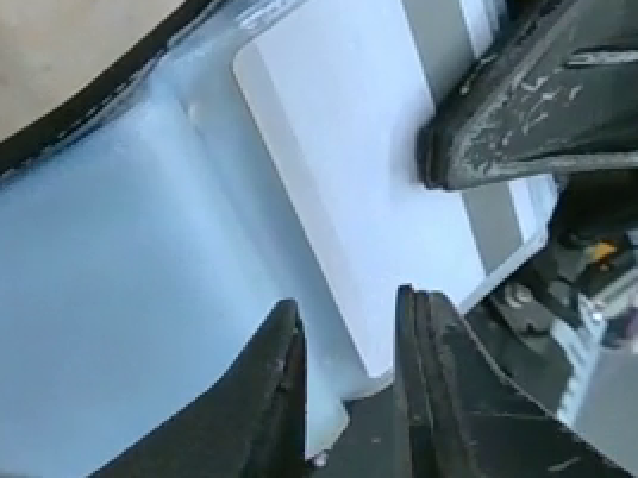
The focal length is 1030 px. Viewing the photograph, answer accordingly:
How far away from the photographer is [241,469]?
90 mm

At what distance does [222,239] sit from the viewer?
18.1cm

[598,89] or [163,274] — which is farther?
[598,89]

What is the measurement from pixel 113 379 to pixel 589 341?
42.8 centimetres

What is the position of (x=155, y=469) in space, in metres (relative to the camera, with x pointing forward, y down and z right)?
(0.089, 0.020, -0.014)

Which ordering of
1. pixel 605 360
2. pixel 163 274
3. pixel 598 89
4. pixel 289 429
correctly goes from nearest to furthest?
pixel 289 429
pixel 163 274
pixel 598 89
pixel 605 360

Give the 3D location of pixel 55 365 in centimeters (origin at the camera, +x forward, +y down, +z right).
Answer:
(17.5, 2.1, -4.4)

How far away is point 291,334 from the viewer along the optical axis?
13.8 centimetres

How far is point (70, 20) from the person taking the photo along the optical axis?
36.7 centimetres

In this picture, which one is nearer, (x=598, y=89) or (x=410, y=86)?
(x=410, y=86)

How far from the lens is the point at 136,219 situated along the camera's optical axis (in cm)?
17.0

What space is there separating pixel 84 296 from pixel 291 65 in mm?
52

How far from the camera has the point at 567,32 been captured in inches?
7.91

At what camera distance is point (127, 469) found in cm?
9.0

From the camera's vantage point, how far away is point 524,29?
0.199m

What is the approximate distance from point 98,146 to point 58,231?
0.015 m

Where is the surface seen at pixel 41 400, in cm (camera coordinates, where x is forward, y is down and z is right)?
(17.7, 2.7, -4.7)

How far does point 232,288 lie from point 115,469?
9.5 cm

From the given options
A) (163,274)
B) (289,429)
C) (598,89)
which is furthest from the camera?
(598,89)

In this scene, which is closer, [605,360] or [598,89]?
[598,89]

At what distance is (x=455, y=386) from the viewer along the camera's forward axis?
11.3 cm

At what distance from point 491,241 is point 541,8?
0.175 feet

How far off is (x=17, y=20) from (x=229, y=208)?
0.667 feet
